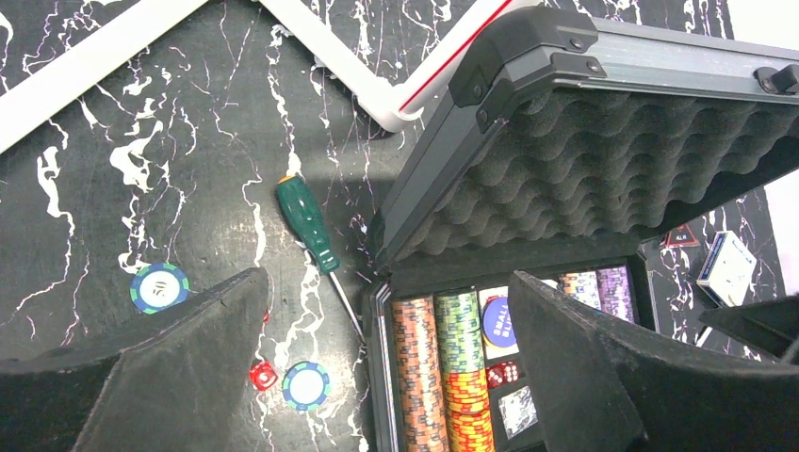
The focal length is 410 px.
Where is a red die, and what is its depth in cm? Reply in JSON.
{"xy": [262, 372], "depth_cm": 32.7}
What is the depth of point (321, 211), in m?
0.37
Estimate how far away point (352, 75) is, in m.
0.37
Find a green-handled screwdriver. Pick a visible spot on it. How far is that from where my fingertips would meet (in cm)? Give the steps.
Where the fingertips would meet: at (385, 278), depth ≈ 14.9 cm
Green-handled screwdriver: at (295, 197), depth ≈ 33.7 cm
Ahead = object depth - fingertip depth = 33.7 - 14.9 = 18.8 cm
Right of the fingertips ≈ -7.8 cm
Down from the fingertips ≈ -4.5 cm
Straight-line distance = √(ahead² + right² + down²) = √(18.8² + (-7.8)² + (-4.5)²) = 20.8 cm
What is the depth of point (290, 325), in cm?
34.6
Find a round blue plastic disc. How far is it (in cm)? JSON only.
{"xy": [159, 286], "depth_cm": 31.2}
